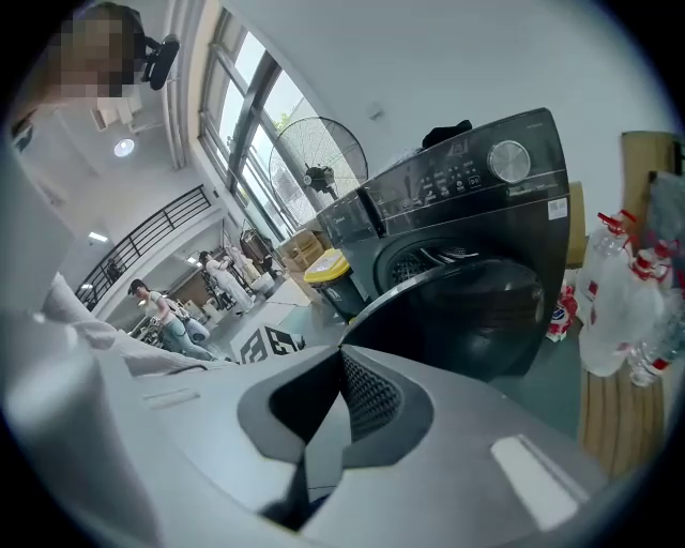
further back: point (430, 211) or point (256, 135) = point (256, 135)
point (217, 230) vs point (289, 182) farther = point (217, 230)
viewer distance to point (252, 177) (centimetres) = 264
